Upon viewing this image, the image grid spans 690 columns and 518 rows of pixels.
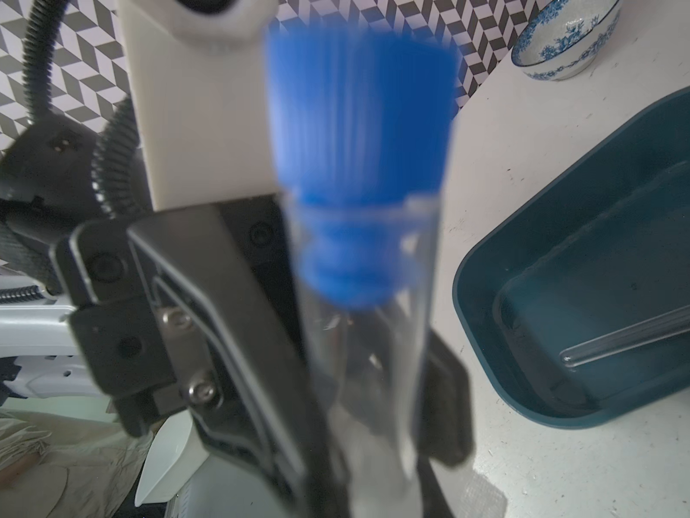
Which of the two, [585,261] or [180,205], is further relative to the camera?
[585,261]

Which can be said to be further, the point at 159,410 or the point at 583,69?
the point at 583,69

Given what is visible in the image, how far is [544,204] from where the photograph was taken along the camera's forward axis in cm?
25.2

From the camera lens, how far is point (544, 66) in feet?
1.195

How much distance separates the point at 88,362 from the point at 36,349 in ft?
0.859

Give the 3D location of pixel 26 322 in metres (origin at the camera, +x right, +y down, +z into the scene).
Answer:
(-0.253, 0.047, 0.233)

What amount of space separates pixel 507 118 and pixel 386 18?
239 millimetres

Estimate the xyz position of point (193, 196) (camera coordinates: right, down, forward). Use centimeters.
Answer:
(-4.7, -1.8, 9.1)

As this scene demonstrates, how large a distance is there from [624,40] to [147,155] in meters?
0.530

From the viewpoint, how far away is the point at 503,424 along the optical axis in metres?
0.246

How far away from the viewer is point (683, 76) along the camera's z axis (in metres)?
0.286

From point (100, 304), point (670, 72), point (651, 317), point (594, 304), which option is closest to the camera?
point (100, 304)

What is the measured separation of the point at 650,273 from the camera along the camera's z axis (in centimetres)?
22.6

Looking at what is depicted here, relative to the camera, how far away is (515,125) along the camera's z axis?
420 millimetres

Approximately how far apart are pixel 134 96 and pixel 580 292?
325mm

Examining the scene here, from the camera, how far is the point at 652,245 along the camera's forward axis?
0.233 metres

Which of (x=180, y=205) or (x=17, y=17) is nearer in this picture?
(x=180, y=205)

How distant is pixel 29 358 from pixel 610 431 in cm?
49.6

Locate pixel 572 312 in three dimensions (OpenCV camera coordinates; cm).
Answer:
(20.1, 4.4, 25.0)

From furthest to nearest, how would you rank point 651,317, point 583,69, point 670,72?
1. point 583,69
2. point 670,72
3. point 651,317

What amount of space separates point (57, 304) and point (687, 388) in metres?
0.454

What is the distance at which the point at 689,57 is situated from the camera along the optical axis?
292 mm

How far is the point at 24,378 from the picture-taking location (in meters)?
0.275
